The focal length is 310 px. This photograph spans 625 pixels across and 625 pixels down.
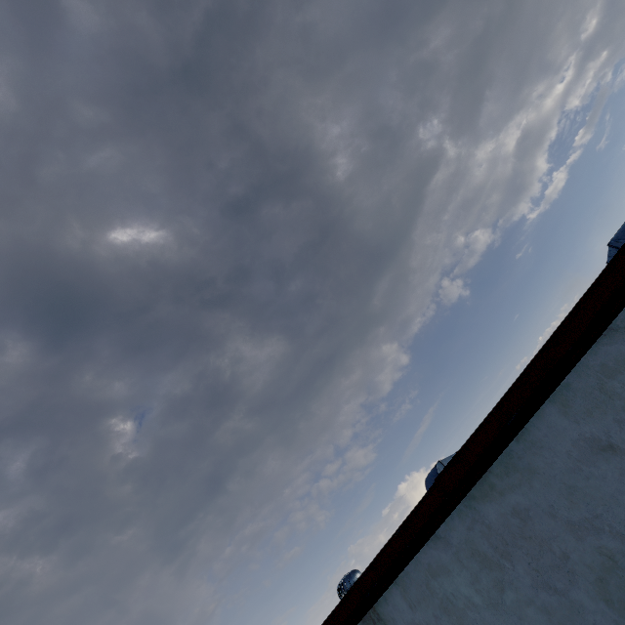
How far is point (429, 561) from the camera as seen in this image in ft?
10.4

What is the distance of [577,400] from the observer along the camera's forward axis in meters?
2.60

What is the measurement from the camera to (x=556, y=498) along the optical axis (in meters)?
2.59

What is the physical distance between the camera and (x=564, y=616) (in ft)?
8.04

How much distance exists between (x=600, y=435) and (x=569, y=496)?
0.56 metres

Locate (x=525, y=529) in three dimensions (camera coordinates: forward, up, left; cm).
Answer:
(269, -187, -184)

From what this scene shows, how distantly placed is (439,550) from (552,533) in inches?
40.9

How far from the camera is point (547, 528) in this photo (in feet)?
8.54

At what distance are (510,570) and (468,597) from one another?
0.51m

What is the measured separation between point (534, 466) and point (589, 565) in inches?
28.2

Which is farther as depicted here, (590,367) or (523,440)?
(523,440)

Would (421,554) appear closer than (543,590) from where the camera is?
No

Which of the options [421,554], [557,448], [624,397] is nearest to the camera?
[624,397]

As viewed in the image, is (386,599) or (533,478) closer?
(533,478)

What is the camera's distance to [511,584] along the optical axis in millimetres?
2701

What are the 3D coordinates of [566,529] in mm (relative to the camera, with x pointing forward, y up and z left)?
(2521, -1753, -2053)

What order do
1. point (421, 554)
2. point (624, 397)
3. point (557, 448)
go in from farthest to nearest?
point (421, 554)
point (557, 448)
point (624, 397)

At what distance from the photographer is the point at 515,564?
2703mm

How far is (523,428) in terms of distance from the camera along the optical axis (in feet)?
9.22

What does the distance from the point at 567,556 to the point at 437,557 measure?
3.66ft

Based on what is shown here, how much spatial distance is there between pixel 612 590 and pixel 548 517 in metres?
0.52

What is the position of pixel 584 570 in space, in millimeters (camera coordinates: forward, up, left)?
(2420, -2000, -2106)

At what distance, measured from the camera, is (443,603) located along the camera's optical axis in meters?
3.02
